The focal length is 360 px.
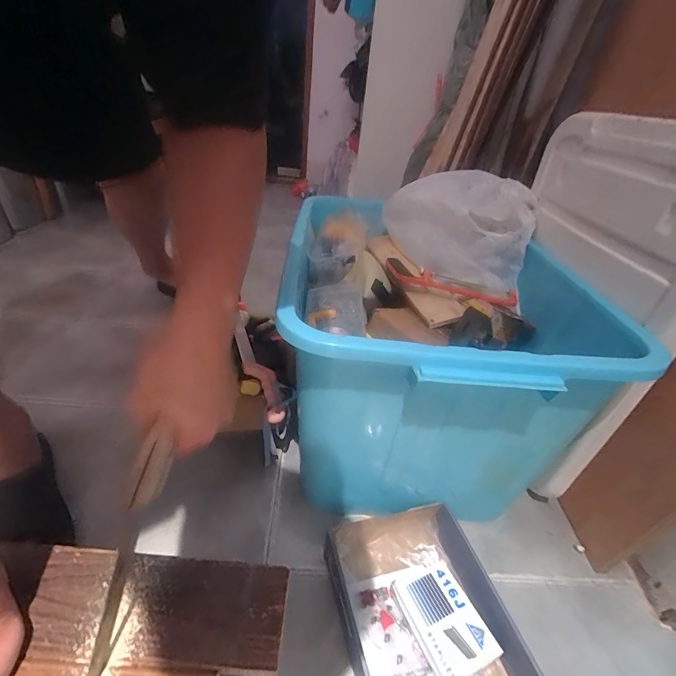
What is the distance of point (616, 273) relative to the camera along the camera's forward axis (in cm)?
50.5

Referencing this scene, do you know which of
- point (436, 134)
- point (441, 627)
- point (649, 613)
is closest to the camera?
point (441, 627)

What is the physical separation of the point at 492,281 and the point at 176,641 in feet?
2.183

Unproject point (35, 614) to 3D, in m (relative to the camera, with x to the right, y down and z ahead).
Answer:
(-0.262, 0.240, 0.310)

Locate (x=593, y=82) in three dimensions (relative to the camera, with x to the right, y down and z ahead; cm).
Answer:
(45.8, -45.6, 66.2)

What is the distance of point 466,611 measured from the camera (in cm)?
46.6

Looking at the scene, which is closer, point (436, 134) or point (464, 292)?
point (464, 292)

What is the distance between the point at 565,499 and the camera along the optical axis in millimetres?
622

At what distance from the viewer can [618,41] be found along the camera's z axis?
0.613m

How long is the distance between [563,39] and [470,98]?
25.0 centimetres

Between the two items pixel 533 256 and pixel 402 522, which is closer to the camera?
pixel 402 522

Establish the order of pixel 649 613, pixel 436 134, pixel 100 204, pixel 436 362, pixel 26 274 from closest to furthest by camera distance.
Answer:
pixel 436 362 → pixel 649 613 → pixel 436 134 → pixel 26 274 → pixel 100 204

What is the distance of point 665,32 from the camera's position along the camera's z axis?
1.561 ft

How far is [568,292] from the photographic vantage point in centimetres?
55.4

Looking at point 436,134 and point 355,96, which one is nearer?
point 436,134

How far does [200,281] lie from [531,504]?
2.204 feet

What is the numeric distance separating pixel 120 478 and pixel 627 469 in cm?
78.5

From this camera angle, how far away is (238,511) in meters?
0.603

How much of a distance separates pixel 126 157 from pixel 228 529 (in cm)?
70.2

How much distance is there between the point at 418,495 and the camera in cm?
54.4

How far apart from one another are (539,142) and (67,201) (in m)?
1.770

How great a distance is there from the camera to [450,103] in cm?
100.7

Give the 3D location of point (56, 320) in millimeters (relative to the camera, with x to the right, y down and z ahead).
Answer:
(-767, -47, 990)
